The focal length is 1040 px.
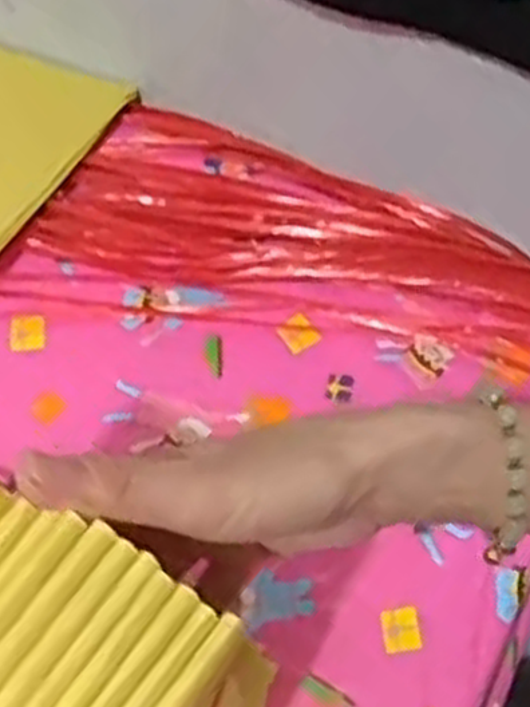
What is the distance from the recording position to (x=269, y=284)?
58.2 cm

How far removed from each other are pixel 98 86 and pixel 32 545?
16.28 inches

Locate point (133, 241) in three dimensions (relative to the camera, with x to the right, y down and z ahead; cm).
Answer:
(-7.4, -6.3, 60.3)

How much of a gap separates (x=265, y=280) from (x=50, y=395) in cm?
13.2

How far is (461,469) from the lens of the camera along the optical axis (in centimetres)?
34.8

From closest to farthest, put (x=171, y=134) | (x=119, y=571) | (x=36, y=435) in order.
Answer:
1. (x=119, y=571)
2. (x=36, y=435)
3. (x=171, y=134)

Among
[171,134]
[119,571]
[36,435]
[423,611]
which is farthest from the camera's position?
[171,134]

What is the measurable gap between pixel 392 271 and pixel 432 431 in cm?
24.3

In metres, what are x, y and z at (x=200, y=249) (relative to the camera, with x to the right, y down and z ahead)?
(-0.036, -0.058, 0.596)

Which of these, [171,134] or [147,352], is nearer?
[147,352]

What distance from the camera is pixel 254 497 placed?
1.043 feet

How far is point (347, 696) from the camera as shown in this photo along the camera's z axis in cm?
46.8

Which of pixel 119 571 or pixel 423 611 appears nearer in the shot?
pixel 119 571

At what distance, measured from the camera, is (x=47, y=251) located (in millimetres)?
601

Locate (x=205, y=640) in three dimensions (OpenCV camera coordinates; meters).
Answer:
(-0.017, 0.083, 0.300)

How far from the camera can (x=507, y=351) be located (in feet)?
1.808

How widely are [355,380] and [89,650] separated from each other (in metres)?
0.289

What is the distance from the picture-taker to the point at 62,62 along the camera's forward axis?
0.681 metres

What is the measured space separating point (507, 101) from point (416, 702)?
0.971ft

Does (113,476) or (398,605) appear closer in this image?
(113,476)

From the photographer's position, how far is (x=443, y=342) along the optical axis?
55.5cm

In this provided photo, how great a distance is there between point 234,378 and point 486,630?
0.188m

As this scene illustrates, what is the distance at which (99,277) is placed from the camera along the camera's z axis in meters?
0.597
